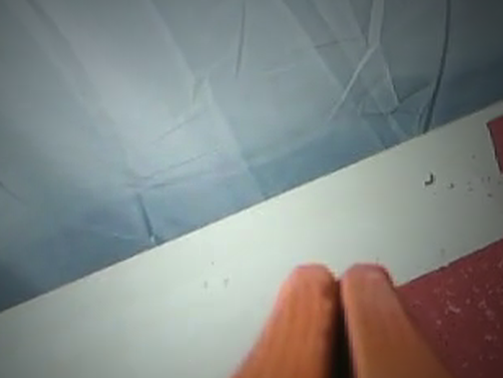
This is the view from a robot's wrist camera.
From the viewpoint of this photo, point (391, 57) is 0.745 metres away.
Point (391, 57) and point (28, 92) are 0.327 metres apart.
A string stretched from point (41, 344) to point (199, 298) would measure 0.139 metres.
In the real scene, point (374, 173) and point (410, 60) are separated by 0.129 metres, point to point.
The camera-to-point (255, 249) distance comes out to 0.684 metres.
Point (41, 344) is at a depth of 0.697 metres.
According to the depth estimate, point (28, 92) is 0.717 metres from the camera.
